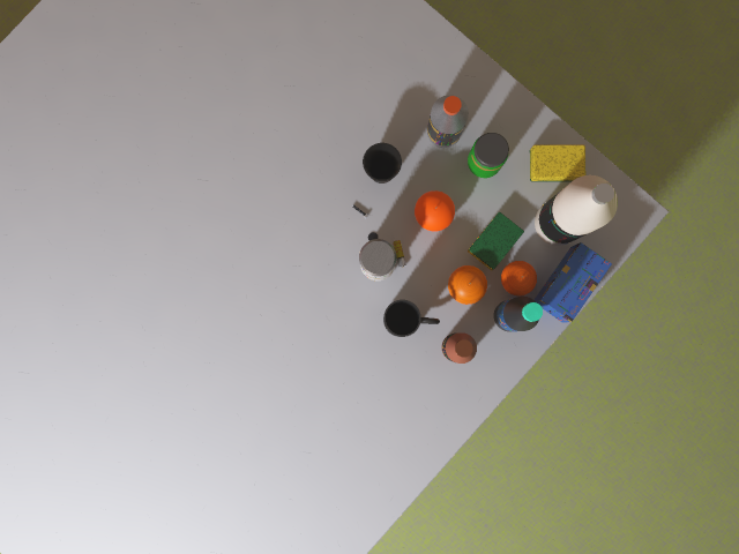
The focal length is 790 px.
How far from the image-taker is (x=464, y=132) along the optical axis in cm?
152.4

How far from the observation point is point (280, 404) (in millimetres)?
1488

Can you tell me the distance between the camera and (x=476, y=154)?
4.650 feet

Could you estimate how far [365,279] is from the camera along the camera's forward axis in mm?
1504

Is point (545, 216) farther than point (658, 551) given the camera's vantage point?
No

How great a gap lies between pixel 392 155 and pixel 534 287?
0.361 meters

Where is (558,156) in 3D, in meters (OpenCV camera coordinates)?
(0.353, -0.226, 1.482)

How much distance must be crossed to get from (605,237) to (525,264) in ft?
0.586

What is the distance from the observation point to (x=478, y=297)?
1445 mm

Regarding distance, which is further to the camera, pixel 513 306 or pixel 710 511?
pixel 710 511

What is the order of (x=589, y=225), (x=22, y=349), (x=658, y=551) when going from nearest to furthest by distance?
(x=589, y=225) < (x=22, y=349) < (x=658, y=551)

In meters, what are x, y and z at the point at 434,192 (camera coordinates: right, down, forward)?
(0.120, -0.156, 1.461)

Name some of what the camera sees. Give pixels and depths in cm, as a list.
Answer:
- bottle (576, 210): 125.5 cm
- sponge (495, 241): 147.7 cm

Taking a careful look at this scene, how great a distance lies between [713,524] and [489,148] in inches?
50.38

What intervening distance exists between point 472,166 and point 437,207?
114 mm

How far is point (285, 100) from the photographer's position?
153.3 centimetres

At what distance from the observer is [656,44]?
2159 mm

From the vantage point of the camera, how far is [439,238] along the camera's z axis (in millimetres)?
1509
